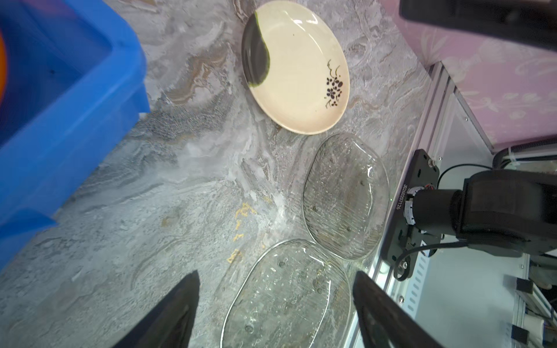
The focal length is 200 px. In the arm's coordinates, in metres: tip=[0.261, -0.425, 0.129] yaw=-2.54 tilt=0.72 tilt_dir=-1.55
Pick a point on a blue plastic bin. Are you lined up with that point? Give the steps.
Blue plastic bin: pixel (74, 102)
Where the gripper would land if it went straight down: (224, 237)
Offset right in the picture ≈ -0.084 m
Offset up in the picture ≈ 0.076 m
Picture right, in the arm's axes = (cos(yaw), sin(yaw)) = (cos(-2.54), sin(-2.54)) = (-0.824, -0.566)
Picture up, in the arm's axes = (-sin(yaw), cos(yaw)) = (0.566, -0.824)
Move = offset right × picture right + offset up × picture up = -0.084 × (-0.824, -0.566) + 0.076 × (0.566, -0.824) = (0.112, -0.015) m
Goal = tip + move = (0.261, -0.425) + (0.112, -0.015) = (0.373, -0.440) m
Distance to move = √(0.112² + (-0.015)²) = 0.113 m
Lined up (within 0.02 m)? 0.113 ≥ 0.02, so no
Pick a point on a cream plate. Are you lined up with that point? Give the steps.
Cream plate: pixel (292, 56)
Where the gripper would land if it went straight down: (224, 237)
Offset right in the picture ≈ 0.078 m
Offset up in the picture ≈ 0.204 m
Picture right, in the arm's axes = (cos(yaw), sin(yaw)) = (cos(-2.54), sin(-2.54)) = (-0.824, -0.566)
Picture up, in the arm's axes = (-sin(yaw), cos(yaw)) = (0.566, -0.824)
Move = offset right × picture right + offset up × picture up = 0.078 × (-0.824, -0.566) + 0.204 × (0.566, -0.824) = (0.051, -0.212) m
Goal = tip + move = (0.261, -0.425) + (0.051, -0.212) = (0.312, -0.637) m
Distance to move = √(0.051² + (-0.212)²) = 0.218 m
Lined up (within 0.02 m)? 0.218 ≥ 0.02, so no
